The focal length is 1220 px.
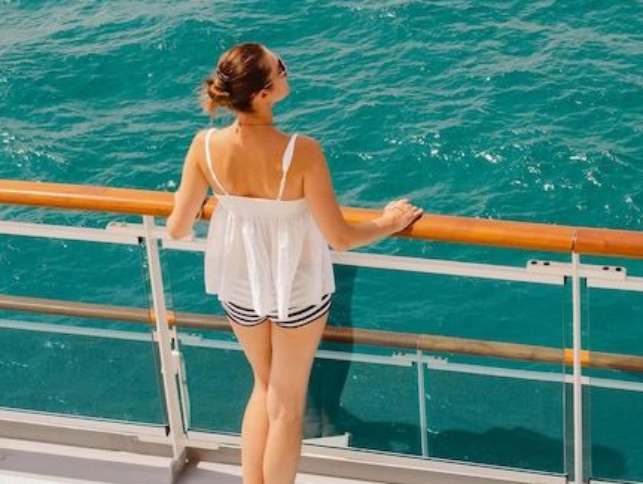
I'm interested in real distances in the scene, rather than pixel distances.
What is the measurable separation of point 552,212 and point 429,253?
6.78 feet

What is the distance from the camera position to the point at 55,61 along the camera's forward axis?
24.1 m

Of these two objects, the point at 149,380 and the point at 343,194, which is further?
the point at 343,194

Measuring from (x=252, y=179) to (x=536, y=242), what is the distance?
0.87m

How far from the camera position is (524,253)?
17817 millimetres

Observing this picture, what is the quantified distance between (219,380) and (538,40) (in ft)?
62.7

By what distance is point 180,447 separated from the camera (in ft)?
14.7

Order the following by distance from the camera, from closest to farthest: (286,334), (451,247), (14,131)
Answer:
1. (286,334)
2. (451,247)
3. (14,131)

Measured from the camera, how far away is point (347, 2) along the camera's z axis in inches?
961

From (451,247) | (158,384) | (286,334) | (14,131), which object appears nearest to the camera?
(286,334)

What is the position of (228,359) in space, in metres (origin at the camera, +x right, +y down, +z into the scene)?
(-0.33, 0.41, 4.32)

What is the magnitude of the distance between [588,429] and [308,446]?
38.7 inches

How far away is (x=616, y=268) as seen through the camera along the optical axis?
12.3 ft

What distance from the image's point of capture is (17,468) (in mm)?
4541

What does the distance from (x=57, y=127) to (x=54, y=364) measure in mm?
18421

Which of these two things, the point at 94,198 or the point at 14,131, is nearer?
the point at 94,198

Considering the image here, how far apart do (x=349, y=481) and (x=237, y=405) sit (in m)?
0.48

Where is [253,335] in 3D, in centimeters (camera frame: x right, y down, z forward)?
(-21, 29, 383)

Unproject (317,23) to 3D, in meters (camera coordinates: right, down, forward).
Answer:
(-0.07, -4.30, 23.99)

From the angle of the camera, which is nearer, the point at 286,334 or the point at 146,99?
the point at 286,334

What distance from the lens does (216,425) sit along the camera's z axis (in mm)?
4454

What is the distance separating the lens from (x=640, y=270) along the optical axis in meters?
17.6

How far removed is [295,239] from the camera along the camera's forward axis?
365cm
